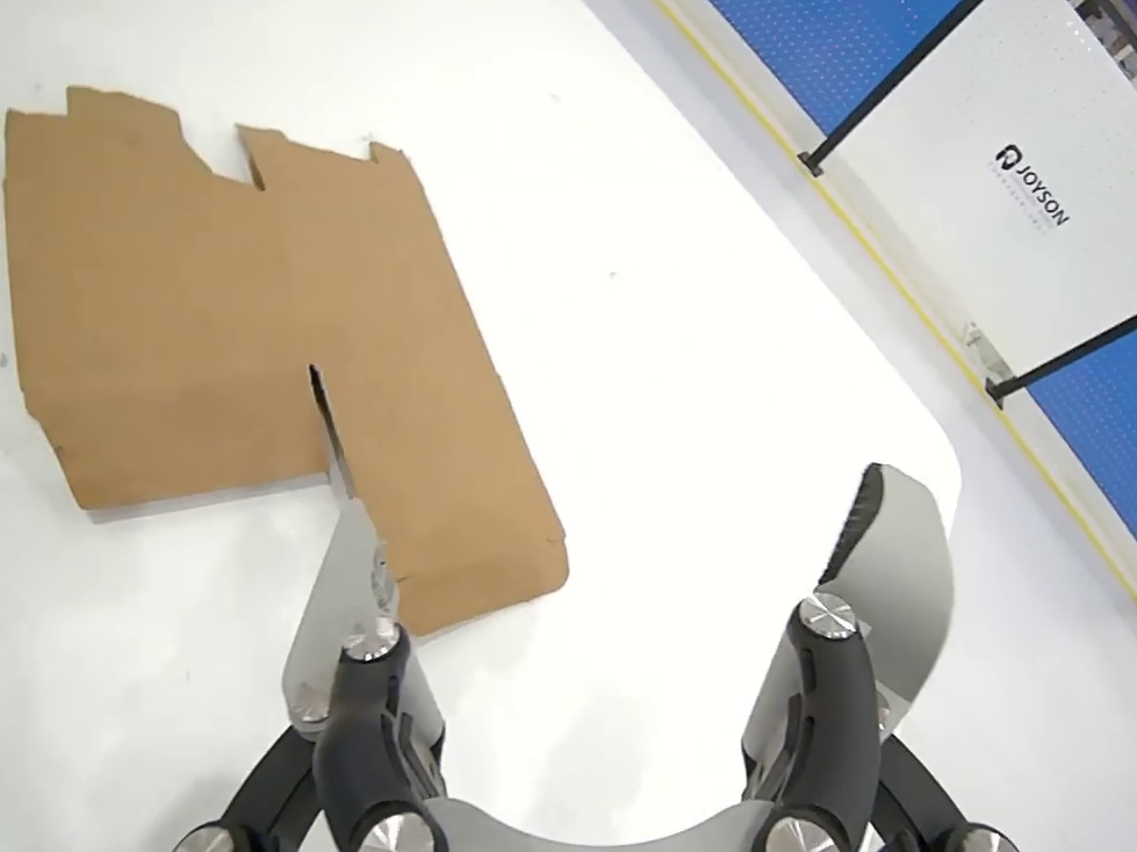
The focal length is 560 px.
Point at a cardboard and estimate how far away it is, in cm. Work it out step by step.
Position in the image: (177, 302)
Opposite edges: (51, 445), (456, 279)
Apparent size = √((456 − 51)² + (445 − 279)²) = 438 px
Real size ≈ 15.9 cm
Depth = focal length × real size / apparent size = 560 × 15.9 / 438 = 20.3 cm
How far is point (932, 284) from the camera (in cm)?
255.9
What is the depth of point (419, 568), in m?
0.20
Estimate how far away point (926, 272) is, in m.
2.54
